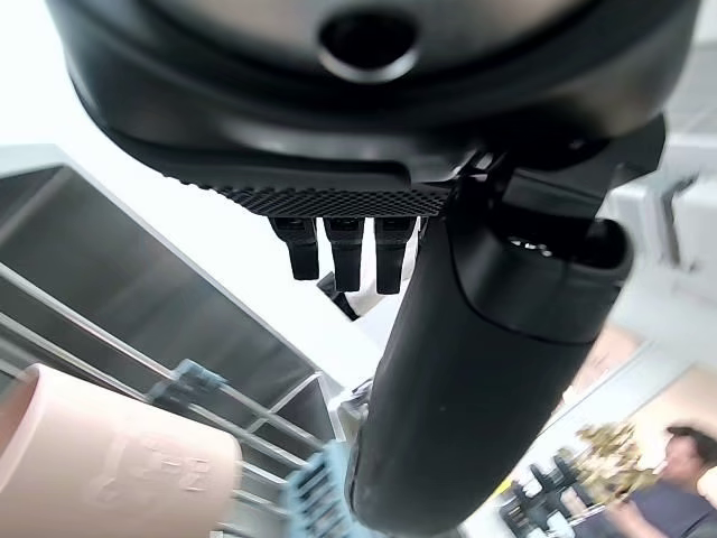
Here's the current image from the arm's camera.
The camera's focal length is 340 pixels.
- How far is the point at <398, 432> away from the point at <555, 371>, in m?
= 0.040
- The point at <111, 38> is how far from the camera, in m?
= 0.044
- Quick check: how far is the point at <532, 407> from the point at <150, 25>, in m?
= 0.093
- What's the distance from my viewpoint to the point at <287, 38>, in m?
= 0.045
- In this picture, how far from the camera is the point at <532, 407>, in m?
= 0.075
